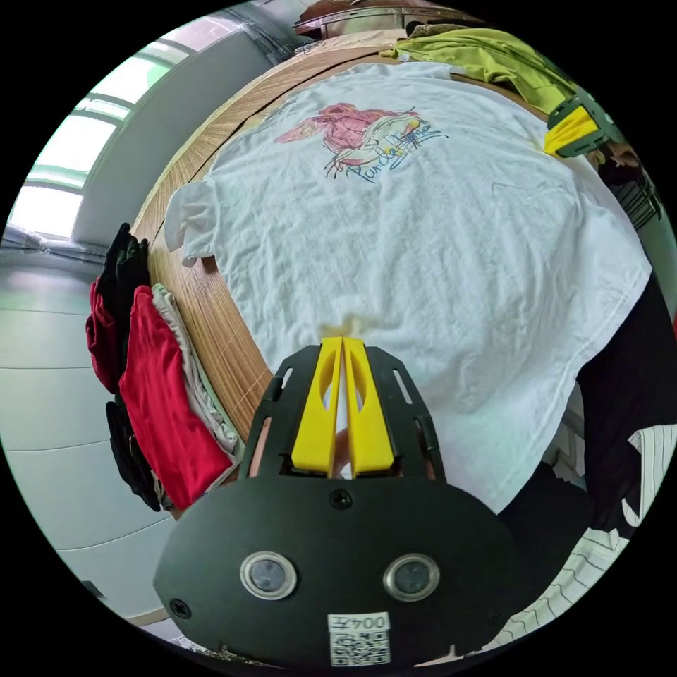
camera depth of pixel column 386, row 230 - 201 mm
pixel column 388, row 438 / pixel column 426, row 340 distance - 139 mm
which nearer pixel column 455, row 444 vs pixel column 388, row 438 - pixel column 388, row 438
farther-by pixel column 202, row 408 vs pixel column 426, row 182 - 89 mm
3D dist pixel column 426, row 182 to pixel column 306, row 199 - 167 mm
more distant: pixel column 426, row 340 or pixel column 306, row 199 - pixel column 306, row 199
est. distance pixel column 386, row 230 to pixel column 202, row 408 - 370 mm
